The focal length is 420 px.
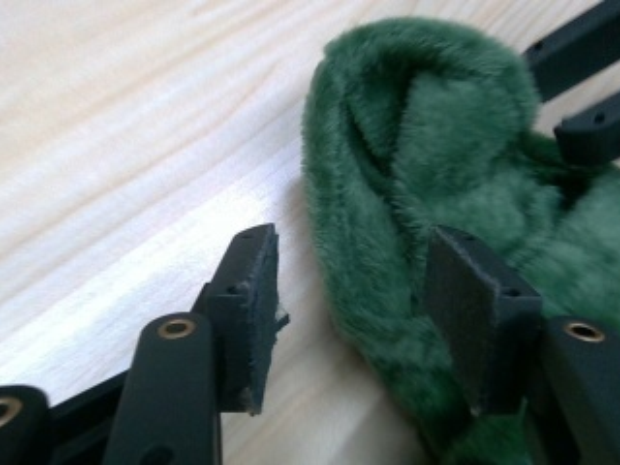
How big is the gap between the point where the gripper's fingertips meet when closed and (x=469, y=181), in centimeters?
4.6

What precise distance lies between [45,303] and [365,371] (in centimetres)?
10.9

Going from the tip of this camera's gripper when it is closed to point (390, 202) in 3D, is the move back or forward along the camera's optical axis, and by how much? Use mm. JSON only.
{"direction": "forward", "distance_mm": 23}

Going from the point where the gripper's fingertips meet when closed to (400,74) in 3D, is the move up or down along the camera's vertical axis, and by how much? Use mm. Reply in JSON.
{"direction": "up", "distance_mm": 57}

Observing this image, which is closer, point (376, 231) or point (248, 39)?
point (376, 231)

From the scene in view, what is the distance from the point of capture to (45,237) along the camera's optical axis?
0.482 feet

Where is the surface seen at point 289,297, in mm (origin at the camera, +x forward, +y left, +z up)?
(153, 7, -24)

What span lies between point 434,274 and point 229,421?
82 mm

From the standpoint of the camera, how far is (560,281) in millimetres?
102

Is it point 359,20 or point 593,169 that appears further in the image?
point 359,20

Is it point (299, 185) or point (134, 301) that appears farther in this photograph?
point (299, 185)

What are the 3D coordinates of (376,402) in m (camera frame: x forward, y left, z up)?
(0.142, -0.023, -0.058)

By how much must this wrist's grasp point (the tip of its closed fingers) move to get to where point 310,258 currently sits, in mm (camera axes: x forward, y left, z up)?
(47, 11, -2)

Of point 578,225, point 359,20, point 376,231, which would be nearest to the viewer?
point 578,225

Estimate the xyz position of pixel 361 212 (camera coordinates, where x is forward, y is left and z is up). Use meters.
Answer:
(0.131, -0.016, 0.006)

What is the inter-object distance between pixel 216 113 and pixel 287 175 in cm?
4.2

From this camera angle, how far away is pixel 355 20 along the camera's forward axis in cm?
22.1

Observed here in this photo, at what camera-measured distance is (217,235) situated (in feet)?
0.52

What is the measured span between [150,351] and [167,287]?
0.277ft

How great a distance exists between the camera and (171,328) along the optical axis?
0.07m

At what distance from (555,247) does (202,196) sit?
120 mm

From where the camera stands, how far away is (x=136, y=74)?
182 mm

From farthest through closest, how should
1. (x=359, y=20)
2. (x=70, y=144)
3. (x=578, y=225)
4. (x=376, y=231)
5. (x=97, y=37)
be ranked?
1. (x=359, y=20)
2. (x=97, y=37)
3. (x=70, y=144)
4. (x=376, y=231)
5. (x=578, y=225)

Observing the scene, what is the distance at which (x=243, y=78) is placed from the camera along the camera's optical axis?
19.2 centimetres

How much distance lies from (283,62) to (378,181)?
94mm

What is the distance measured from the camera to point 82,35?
0.612 ft

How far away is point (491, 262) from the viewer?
0.265 ft
